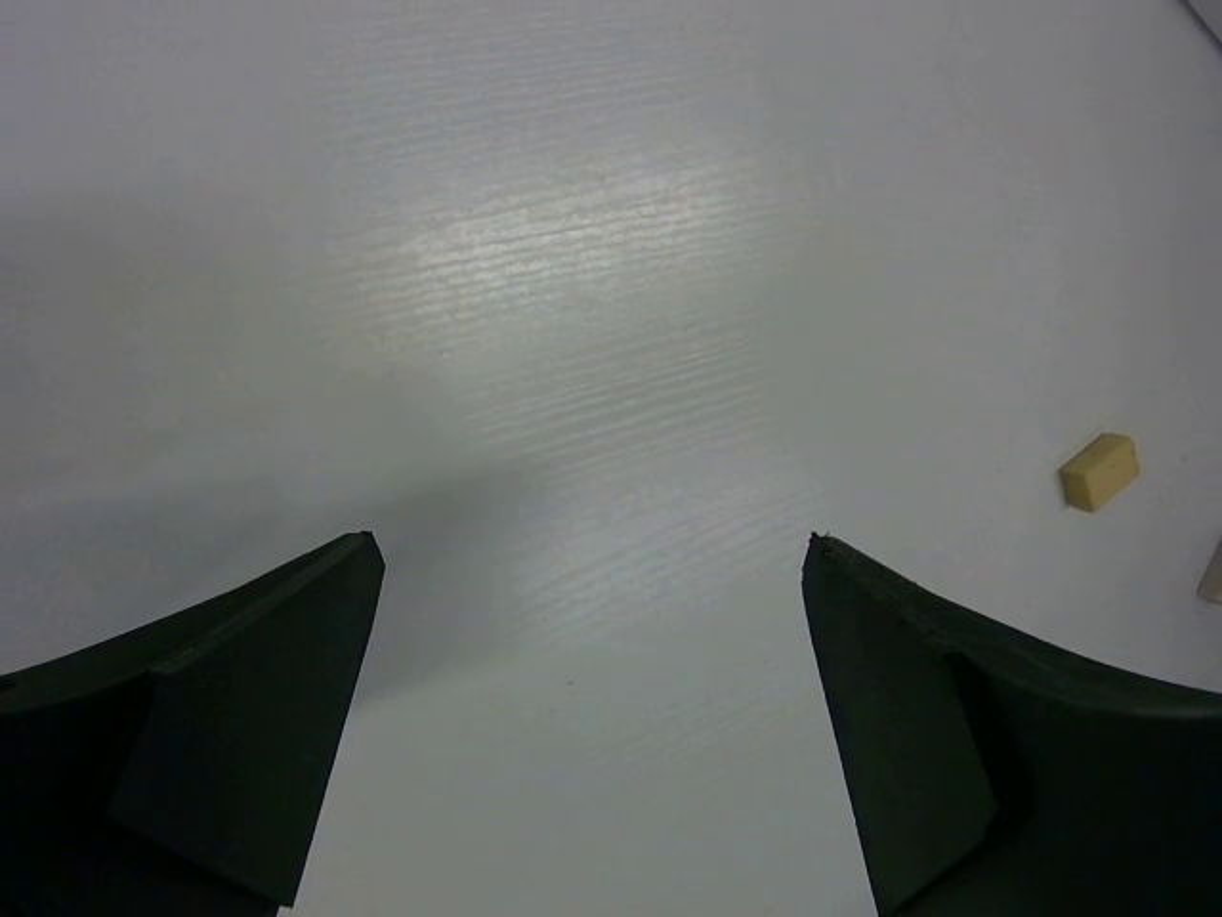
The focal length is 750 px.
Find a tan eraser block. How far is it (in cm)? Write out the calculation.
Pixel: (1104, 467)
Edge pixels: (1067, 500), (1133, 444)
Apparent size = √((1133 − 1067)² + (500 − 444)²) = 87 px
Real size ≈ 3.8 cm
Distance from the camera = focal length × real size ÷ apparent size = 750 × 3.8 ÷ 87 = 32.8 cm
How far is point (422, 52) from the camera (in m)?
0.198
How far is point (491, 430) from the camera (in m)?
0.226
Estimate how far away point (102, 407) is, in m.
0.185
